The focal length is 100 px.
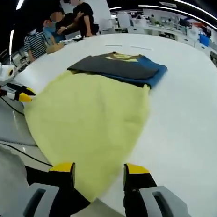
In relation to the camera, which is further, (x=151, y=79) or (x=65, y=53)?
(x=65, y=53)

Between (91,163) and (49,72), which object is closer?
(91,163)

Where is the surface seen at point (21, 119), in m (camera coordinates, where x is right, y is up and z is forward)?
(-0.265, -0.028, 0.216)

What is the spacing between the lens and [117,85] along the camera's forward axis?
23.5cm

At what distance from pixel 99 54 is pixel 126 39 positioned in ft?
1.263

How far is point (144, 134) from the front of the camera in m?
0.148

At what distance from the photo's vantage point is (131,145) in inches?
5.47

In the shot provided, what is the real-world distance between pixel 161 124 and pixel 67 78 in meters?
0.316

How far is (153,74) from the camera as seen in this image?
0.230m

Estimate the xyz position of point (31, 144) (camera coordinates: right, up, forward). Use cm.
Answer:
(-15.6, -7.1, 14.6)

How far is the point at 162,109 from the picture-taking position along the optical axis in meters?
0.173

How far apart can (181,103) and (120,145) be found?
0.161 m

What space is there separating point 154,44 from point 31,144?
29.36 inches

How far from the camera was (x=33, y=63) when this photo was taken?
1033 millimetres

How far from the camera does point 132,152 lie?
0.132 m

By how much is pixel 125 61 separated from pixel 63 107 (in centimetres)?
25.3

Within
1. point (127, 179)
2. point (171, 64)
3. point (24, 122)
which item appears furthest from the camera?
point (171, 64)

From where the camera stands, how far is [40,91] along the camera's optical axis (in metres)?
0.317

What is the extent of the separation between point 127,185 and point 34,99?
37.5 centimetres

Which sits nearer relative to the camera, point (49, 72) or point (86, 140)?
point (86, 140)

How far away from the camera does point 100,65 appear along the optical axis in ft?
1.050

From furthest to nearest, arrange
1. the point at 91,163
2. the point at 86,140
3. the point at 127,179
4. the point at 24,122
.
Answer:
the point at 24,122, the point at 86,140, the point at 91,163, the point at 127,179

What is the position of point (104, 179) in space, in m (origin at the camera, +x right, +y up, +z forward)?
(-0.003, -0.096, 0.111)
